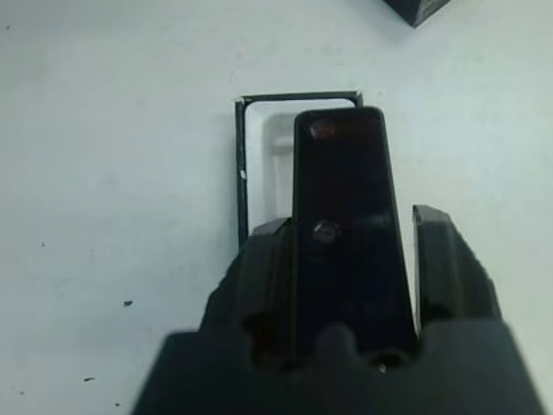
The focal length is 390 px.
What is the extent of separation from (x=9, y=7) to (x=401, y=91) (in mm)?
189

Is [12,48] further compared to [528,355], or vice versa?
[12,48]

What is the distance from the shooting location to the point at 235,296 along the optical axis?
0.267 feet

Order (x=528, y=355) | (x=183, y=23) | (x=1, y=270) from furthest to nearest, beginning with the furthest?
1. (x=183, y=23)
2. (x=1, y=270)
3. (x=528, y=355)

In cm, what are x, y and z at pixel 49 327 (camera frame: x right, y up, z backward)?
(-8.6, -4.7, -16.7)

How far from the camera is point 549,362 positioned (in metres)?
0.14

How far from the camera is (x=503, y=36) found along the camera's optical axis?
0.19 meters

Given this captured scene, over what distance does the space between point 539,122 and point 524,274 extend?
7.4 cm

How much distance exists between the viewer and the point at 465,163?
0.17 metres

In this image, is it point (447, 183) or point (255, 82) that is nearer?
point (447, 183)

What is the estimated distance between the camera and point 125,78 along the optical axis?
0.647ft

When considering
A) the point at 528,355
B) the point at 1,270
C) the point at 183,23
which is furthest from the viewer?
the point at 183,23

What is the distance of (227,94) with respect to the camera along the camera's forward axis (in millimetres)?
190

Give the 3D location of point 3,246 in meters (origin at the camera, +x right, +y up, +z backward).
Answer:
(-0.108, -0.016, -0.179)

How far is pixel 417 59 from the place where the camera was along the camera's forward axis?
0.612 feet

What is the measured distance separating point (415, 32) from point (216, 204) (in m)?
0.13

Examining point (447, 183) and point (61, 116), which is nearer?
point (447, 183)

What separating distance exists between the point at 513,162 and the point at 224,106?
0.440 ft

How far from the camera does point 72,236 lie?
17.7 cm

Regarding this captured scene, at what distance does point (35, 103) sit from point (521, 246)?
22.2 centimetres

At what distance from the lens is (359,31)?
19.4 cm

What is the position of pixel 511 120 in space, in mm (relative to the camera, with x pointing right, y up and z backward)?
(109, 41, -173)
